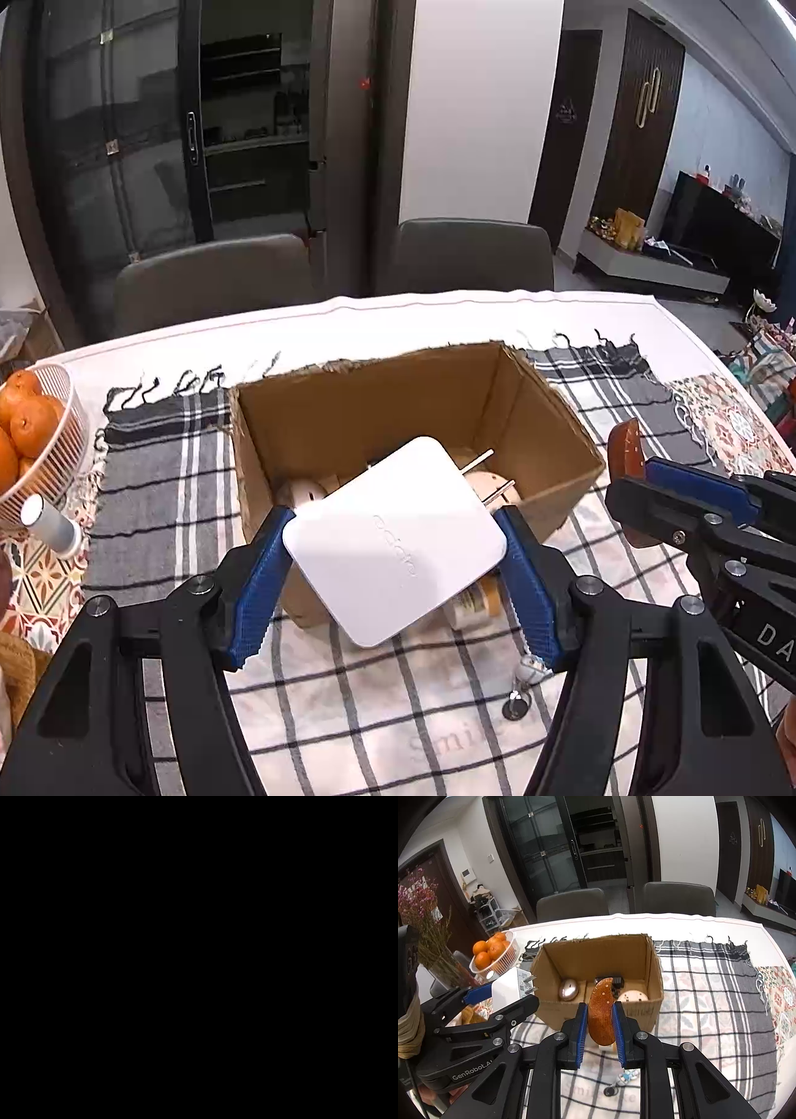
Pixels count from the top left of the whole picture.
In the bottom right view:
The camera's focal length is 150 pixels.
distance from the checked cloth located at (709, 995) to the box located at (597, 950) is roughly 307mm
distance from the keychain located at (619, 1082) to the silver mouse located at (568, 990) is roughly 242mm
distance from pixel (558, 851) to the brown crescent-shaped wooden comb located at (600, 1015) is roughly 1618mm
